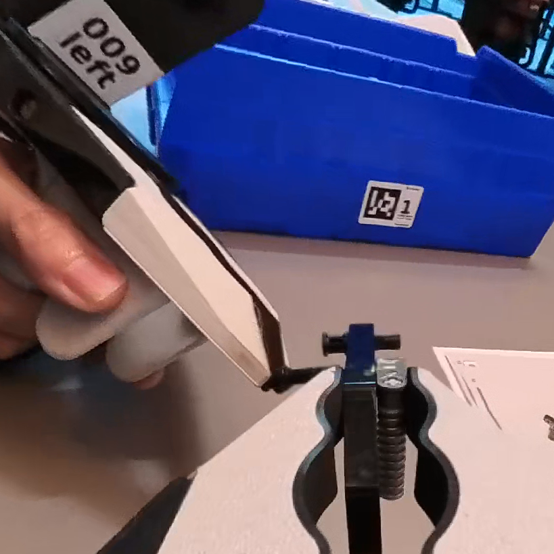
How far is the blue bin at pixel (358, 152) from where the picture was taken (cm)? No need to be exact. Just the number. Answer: 36
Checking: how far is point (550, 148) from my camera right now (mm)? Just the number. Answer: 373
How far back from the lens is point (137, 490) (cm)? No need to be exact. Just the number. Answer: 20
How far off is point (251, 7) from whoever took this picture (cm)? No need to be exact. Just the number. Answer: 25
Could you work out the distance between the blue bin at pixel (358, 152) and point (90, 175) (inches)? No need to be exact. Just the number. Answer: 8
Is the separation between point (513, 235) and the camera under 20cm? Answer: no
